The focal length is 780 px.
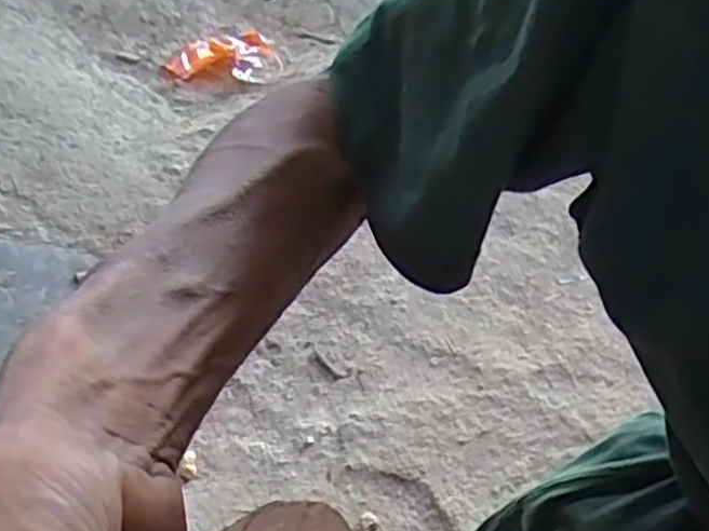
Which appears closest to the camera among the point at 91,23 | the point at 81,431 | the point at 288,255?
the point at 81,431

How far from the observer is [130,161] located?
3.173ft

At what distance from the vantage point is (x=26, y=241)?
2.825 ft

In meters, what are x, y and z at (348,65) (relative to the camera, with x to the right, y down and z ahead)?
(-0.003, -0.084, 0.332)

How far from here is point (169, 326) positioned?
0.231m

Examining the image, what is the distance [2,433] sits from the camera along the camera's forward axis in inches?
6.51

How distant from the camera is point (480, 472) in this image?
2.357 ft

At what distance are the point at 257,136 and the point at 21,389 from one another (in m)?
0.157

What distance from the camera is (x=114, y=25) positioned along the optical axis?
1.280 metres

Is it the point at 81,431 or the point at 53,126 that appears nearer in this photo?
the point at 81,431

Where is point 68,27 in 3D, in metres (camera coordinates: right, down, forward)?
(-0.465, -0.387, 1.270)

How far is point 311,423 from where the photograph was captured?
74.0 cm

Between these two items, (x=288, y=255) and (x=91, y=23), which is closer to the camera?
(x=288, y=255)

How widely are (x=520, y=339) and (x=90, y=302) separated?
26.05 inches

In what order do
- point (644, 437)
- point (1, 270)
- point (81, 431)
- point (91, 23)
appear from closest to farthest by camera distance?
1. point (81, 431)
2. point (644, 437)
3. point (1, 270)
4. point (91, 23)

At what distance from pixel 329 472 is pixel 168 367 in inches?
20.17

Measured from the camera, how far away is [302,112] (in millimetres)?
323

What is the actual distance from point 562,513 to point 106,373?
0.889ft

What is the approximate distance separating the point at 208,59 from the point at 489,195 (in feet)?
3.213

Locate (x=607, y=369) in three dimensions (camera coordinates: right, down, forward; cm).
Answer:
(26.5, 10.9, 81.8)

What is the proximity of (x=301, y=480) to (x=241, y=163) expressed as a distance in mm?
469

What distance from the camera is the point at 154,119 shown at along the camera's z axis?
1.078 m

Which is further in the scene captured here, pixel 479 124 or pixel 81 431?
pixel 479 124
